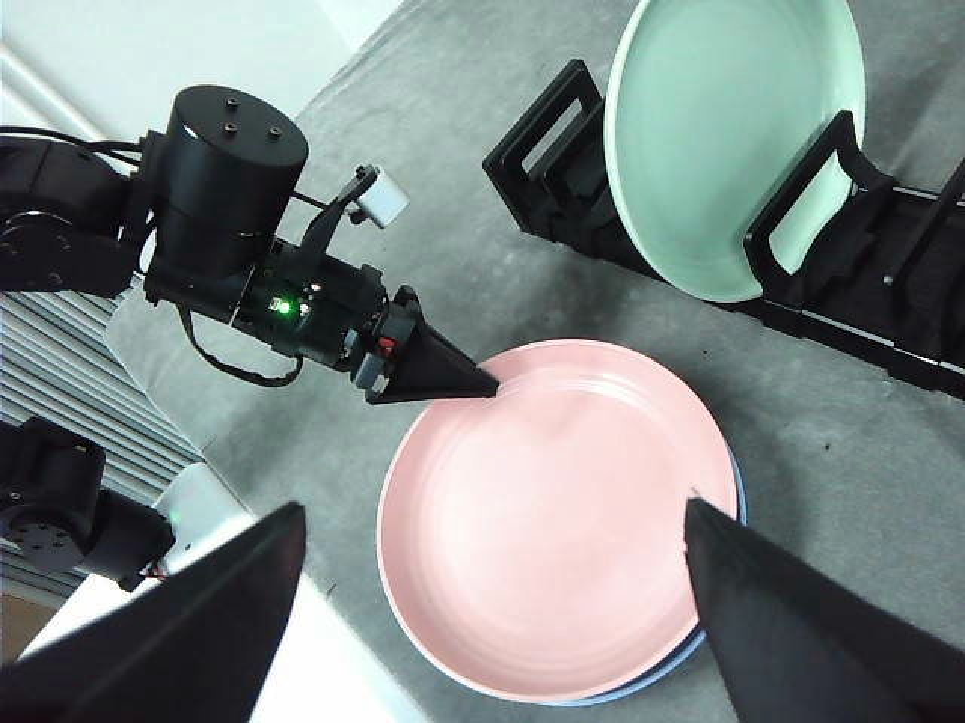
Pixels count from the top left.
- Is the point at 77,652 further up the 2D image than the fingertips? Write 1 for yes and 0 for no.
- 0.
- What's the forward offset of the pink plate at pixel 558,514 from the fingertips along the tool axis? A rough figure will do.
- In the pointing direction, the distance still to close between the jaws and the pink plate at pixel 558,514 is 24 cm.
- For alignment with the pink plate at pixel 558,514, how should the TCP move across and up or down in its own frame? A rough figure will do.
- To line the gripper up with the pink plate at pixel 558,514 in its own frame, it should move 4 cm to the right and 16 cm down.
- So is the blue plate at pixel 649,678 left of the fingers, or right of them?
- In the photo, the blue plate at pixel 649,678 is found to the right of the gripper.
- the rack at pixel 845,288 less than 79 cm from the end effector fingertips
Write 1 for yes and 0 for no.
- 1
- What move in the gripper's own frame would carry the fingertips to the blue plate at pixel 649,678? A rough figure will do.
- In the end effector's own frame, reaching the blue plate at pixel 649,678 takes a move of 7 cm to the right, 19 cm down and 15 cm forward.
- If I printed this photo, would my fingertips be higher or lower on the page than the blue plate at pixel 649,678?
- The fingertips are higher in the photo.
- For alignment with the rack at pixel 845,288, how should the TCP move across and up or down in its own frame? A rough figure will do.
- The in-plane displacement from the gripper axis to the rack at pixel 845,288 amounts to 21 cm to the right and 4 cm down.
